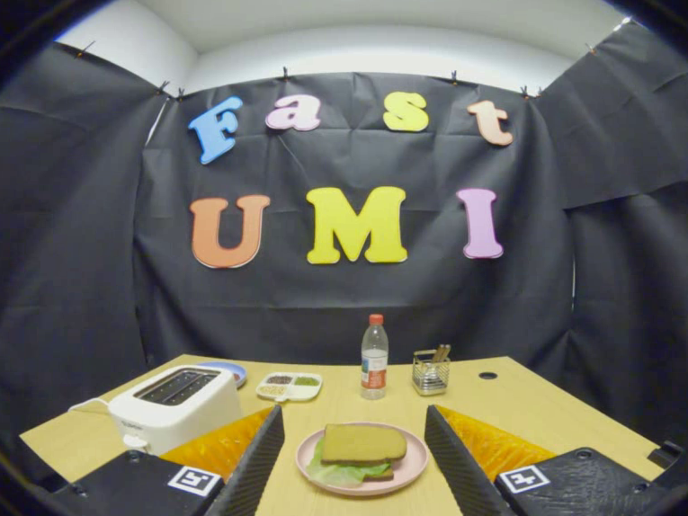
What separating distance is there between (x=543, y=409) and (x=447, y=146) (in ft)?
3.561

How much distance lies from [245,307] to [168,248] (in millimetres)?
412

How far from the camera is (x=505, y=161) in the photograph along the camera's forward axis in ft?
3.298

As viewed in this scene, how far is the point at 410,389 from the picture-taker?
2.141ft

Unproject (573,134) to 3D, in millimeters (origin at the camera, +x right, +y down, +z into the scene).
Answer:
(942, -645, 814)

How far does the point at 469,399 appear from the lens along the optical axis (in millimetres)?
554

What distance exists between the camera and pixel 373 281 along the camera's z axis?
1016mm

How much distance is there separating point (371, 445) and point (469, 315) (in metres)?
0.790

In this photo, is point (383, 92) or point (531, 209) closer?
point (531, 209)

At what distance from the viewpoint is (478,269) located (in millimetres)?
997

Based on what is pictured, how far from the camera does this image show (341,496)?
25.3 centimetres

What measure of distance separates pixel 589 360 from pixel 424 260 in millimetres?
807

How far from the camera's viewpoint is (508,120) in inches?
40.57

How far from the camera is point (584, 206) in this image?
0.833 meters

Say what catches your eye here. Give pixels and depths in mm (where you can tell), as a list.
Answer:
- clear plastic bottle (374, 358)
- green leafy greens (339, 475): 280 mm
- white compartment tray (288, 387): 631 mm
- pink round plate (408, 468): 312 mm
- wire mesh holder (430, 373)
- blue plate (240, 376): 674 mm

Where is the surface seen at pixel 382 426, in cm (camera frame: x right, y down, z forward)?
(6.3, 33.2, 41.6)
